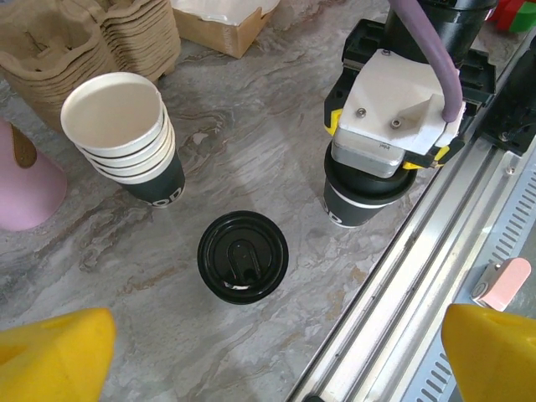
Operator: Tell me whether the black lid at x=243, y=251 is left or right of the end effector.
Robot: left
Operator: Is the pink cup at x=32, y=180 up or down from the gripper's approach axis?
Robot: down
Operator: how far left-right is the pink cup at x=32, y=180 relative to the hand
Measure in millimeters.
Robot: left 278 millimeters
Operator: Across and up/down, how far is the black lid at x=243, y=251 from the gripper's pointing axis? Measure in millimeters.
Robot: left 33 millimeters / down 121 millimeters
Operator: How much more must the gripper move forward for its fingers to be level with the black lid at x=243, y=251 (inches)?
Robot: 8.5 inches
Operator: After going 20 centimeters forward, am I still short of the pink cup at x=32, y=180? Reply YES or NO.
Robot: YES
